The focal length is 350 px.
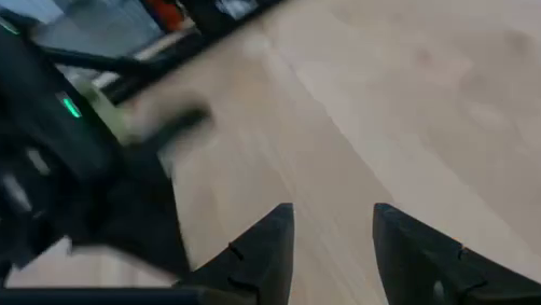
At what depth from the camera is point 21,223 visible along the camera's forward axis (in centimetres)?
18.0

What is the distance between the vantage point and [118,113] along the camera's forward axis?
507 millimetres

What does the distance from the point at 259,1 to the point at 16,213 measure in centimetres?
50.6

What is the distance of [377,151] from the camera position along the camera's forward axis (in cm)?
29.5

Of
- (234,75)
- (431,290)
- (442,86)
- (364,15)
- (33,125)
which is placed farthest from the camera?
(234,75)

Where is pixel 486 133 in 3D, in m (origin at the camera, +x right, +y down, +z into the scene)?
(0.167, -0.015, 0.256)

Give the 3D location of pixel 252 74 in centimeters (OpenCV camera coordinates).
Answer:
(-2.3, -10.5, 47.8)

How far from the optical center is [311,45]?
0.456m

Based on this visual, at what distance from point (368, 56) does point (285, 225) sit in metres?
0.342

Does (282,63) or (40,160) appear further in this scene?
(282,63)

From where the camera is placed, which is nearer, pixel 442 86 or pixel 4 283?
pixel 442 86

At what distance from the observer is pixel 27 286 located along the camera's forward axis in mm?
403

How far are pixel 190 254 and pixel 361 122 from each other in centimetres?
20.0

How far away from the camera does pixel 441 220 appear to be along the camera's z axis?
23.1 centimetres

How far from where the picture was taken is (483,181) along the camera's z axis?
9.18 inches

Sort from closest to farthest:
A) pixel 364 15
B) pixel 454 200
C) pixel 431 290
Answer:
pixel 431 290 → pixel 454 200 → pixel 364 15

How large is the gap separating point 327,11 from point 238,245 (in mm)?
487

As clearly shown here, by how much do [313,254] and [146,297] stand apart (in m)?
0.239

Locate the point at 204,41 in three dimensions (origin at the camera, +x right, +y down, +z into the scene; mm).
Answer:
(-110, -187, 598)

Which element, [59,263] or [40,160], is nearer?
[40,160]

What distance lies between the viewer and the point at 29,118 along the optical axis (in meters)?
0.185

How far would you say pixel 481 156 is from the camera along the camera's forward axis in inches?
9.67
